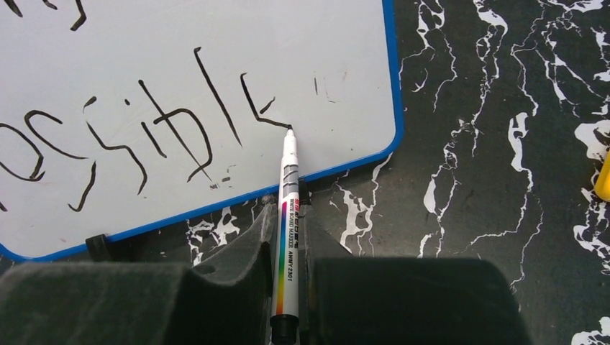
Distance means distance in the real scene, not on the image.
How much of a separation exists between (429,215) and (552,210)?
3.25 inches

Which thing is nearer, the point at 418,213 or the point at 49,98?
the point at 49,98

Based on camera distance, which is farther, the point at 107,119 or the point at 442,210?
the point at 442,210

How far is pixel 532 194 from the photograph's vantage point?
0.22 meters

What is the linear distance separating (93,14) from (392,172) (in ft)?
0.69

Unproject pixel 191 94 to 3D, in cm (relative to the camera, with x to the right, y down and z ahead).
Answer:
(-6.4, -4.6, 17.6)

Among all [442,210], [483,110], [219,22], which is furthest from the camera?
[483,110]

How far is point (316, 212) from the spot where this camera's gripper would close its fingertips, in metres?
0.09

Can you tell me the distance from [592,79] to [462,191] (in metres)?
0.15

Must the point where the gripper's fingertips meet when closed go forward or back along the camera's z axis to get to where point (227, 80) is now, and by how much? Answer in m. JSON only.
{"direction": "forward", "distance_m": 0.024}

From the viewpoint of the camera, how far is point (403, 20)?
300mm

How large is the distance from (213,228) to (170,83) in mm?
119

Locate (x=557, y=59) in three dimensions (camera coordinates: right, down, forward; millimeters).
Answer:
(212, -98, 260)

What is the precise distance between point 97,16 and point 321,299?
0.600 feet

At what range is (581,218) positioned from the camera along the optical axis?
0.21m

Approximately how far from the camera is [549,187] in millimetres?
221

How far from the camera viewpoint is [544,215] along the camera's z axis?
0.21 metres

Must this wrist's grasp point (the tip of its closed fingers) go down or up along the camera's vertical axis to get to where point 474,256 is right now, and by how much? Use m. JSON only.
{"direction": "down", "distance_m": 0.037}

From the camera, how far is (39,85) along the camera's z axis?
0.544ft

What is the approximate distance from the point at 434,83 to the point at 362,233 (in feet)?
0.48

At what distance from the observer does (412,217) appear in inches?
8.95

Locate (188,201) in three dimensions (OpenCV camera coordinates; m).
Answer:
(-0.080, 0.018, 0.214)

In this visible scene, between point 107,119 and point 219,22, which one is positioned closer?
point 219,22

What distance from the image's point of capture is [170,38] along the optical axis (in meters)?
0.16

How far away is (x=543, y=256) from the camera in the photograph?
20.5cm

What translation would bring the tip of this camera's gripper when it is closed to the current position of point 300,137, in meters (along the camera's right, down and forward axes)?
(0.005, -0.041, 0.047)

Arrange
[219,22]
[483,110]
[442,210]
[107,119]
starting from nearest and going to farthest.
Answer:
1. [219,22]
2. [107,119]
3. [442,210]
4. [483,110]
